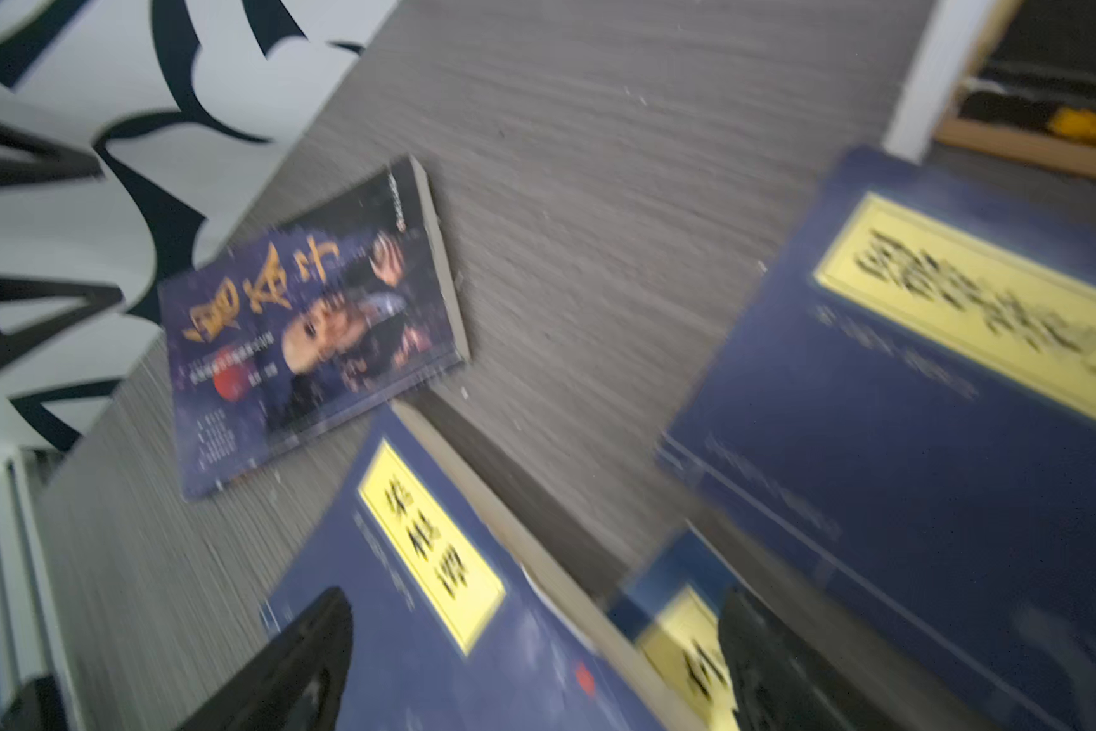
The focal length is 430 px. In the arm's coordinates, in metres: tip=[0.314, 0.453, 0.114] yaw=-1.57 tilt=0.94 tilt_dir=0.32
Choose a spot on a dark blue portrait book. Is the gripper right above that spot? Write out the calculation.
Dark blue portrait book: at (483, 654)
Spot straight below the gripper: (615, 586)
Offset right in the image ≈ -0.049 m
Offset up in the image ≈ -0.021 m
Image right, in the arm's axes = (cos(yaw), sin(yaw)) = (cos(-1.57), sin(-1.57)) = (0.001, -1.000)
Image up, in the arm's axes = (-sin(yaw), cos(yaw)) = (1.000, 0.001)
Move = offset right × image right + offset up × image up = -0.049 × (0.001, -1.000) + (-0.021) × (1.000, 0.001) = (-0.021, 0.049) m
Goal = tip + move = (0.314, 0.453) + (-0.021, 0.049) = (0.293, 0.502) m
Distance to move = √((-0.021)² + 0.049²) = 0.053 m
Lined up (within 0.02 m)? 0.053 ≥ 0.02, so no
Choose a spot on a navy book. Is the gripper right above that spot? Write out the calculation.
Navy book: at (923, 421)
Spot straight below the gripper: (615, 586)
Offset right in the image ≈ 0.110 m
Offset up in the image ≈ 0.048 m
Image right, in the arm's axes = (cos(yaw), sin(yaw)) = (cos(-1.57), sin(-1.57)) = (0.001, -1.000)
Image up, in the arm's axes = (-sin(yaw), cos(yaw)) = (1.000, 0.001)
Move = offset right × image right + offset up × image up = 0.110 × (0.001, -1.000) + 0.048 × (1.000, 0.001) = (0.048, -0.110) m
Goal = tip + move = (0.314, 0.453) + (0.048, -0.110) = (0.362, 0.343) m
Distance to move = √(0.048² + (-0.110)²) = 0.120 m
Lined up (within 0.02 m)? 0.120 ≥ 0.02, so no
